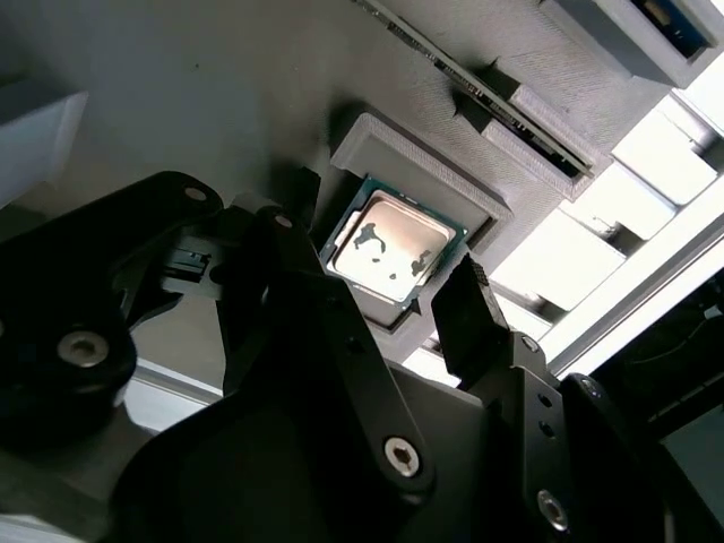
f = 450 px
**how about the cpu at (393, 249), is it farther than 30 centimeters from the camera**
No

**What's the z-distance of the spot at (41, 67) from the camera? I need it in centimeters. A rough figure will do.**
About 12 centimeters

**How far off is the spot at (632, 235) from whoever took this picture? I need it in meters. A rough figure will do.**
About 0.17 meters

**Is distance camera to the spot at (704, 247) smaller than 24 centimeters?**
Yes

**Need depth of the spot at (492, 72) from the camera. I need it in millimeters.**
About 125 millimeters

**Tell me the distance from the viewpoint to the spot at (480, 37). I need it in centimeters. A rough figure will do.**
About 12 centimeters

